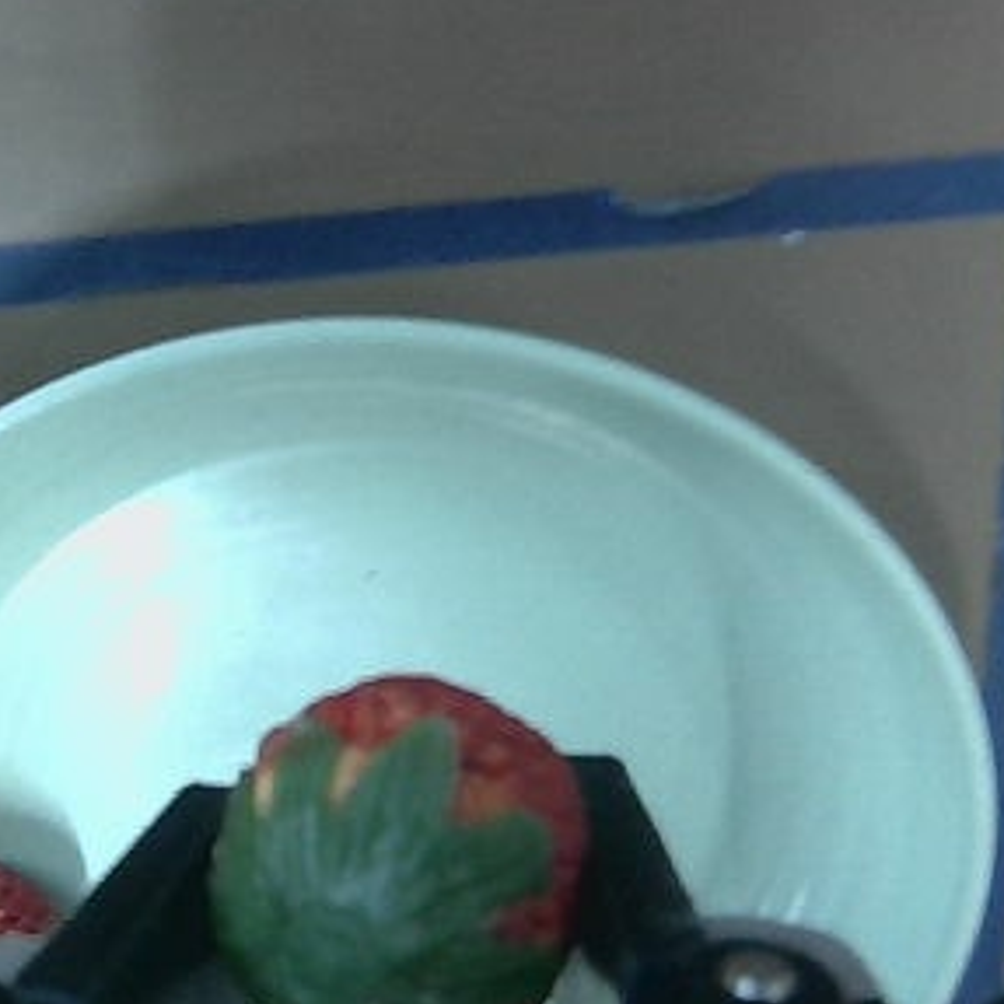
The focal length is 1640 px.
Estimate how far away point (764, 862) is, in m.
0.276
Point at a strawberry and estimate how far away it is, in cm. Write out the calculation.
Position in the image: (404, 827)
Edges: (228, 801), (556, 965)
Span in pixels = √((556 − 228)² + (965 − 801)²) = 367 px
True span ≈ 3.0 cm
Distance = focal length × true span / span in pixels = 1640 × 3.0 / 367 = 13.4 cm
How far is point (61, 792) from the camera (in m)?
0.272
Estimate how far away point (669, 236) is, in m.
0.237
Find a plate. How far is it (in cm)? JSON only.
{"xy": [218, 526], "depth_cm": 24.8}
